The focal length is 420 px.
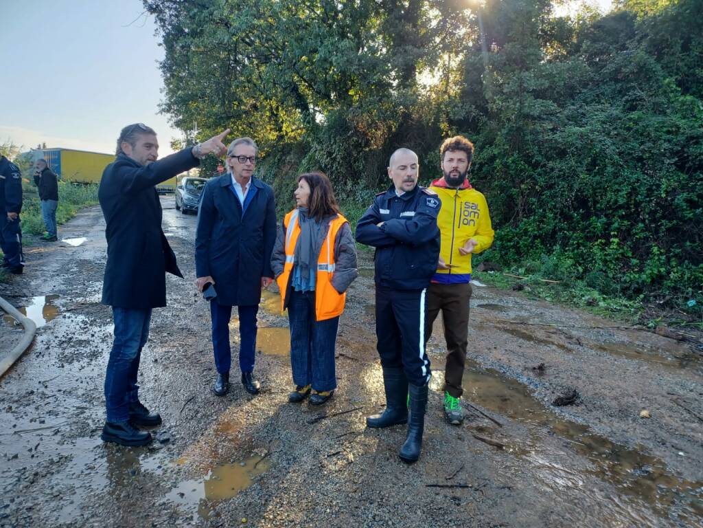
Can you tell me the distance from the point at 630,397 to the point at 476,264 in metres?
5.72

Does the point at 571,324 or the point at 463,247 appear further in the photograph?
the point at 571,324

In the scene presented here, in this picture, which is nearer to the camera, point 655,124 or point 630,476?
point 630,476

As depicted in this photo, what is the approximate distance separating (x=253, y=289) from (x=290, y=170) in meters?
16.5

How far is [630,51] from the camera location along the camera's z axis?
9602 mm

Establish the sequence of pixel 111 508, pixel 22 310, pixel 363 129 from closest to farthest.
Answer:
pixel 111 508 < pixel 22 310 < pixel 363 129

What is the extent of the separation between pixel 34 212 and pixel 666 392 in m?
18.8

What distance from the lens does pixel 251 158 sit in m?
3.42

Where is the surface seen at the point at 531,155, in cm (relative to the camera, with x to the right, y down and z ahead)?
(403, -243, 945)

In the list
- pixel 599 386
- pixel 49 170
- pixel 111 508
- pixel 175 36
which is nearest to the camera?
pixel 111 508

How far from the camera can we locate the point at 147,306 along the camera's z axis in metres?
2.93

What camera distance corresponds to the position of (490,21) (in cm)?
1109

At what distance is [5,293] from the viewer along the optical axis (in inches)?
250

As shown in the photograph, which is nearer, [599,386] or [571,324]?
[599,386]

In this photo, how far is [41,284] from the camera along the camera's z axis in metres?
6.97

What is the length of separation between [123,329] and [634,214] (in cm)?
853

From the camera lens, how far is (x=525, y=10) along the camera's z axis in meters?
10.4

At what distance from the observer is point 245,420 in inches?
127

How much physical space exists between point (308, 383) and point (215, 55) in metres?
16.8

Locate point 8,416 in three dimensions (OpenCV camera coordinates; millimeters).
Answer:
(-2576, 1147, 3162)

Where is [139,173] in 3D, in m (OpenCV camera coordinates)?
(-1.34, -0.57, 2.66)

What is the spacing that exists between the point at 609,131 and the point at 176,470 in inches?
372

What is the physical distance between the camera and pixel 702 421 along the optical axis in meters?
3.43
